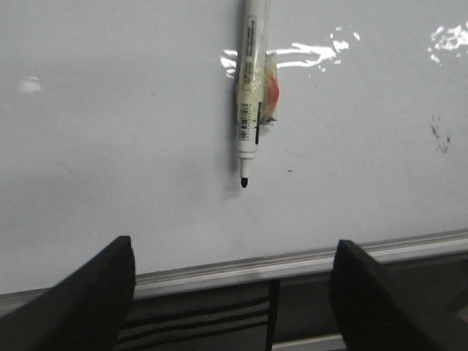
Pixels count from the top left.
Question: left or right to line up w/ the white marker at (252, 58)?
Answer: right

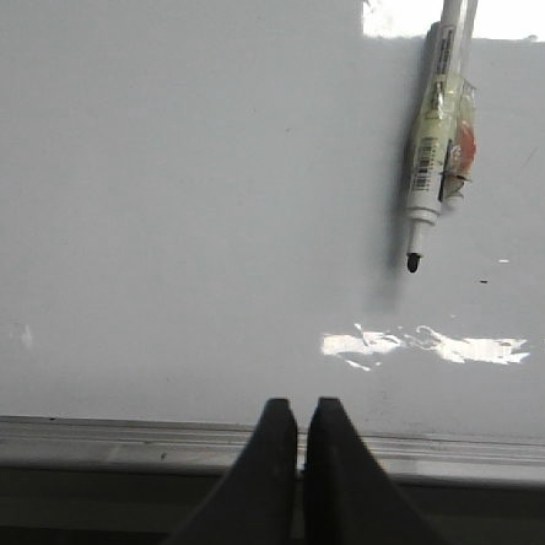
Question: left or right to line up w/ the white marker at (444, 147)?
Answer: right

